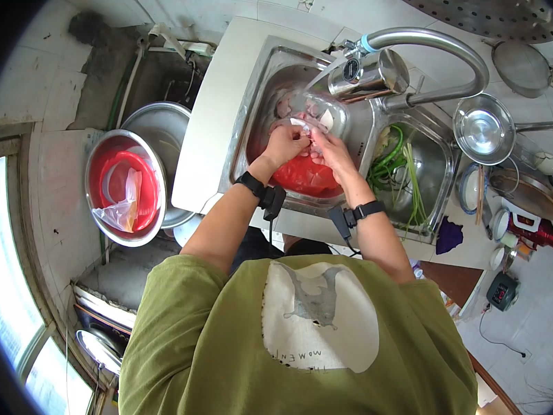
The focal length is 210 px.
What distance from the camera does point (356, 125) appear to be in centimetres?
58.4

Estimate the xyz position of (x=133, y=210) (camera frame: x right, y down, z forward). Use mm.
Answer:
(-555, 9, 683)

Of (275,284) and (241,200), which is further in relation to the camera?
(241,200)

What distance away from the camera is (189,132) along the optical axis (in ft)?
1.455

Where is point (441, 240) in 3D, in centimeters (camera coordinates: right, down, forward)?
(61.0, 12.4, 60.6)

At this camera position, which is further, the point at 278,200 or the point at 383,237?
the point at 278,200

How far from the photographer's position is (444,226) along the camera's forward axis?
59.8 cm

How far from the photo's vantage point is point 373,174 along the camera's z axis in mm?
643

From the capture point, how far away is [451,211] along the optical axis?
58.0 cm

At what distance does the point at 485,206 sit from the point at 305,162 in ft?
3.119

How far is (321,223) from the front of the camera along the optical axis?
54.9 centimetres

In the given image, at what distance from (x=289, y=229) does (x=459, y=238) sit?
2.280 ft

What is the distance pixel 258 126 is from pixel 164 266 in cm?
46.7

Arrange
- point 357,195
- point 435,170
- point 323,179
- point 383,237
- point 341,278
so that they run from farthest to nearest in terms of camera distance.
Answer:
point 435,170
point 323,179
point 357,195
point 383,237
point 341,278

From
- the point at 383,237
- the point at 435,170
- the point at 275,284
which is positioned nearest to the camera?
the point at 275,284

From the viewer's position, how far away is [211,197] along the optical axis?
1.605 ft

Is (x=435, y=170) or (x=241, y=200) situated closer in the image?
(x=241, y=200)

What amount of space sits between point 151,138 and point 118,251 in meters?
0.671

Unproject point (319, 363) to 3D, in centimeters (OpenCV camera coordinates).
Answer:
(3.8, 15.2, 16.3)

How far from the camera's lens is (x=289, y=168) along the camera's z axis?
55.0 cm

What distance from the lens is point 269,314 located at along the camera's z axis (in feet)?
0.709

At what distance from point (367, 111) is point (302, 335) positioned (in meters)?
0.569

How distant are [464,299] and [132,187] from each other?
1.918 meters
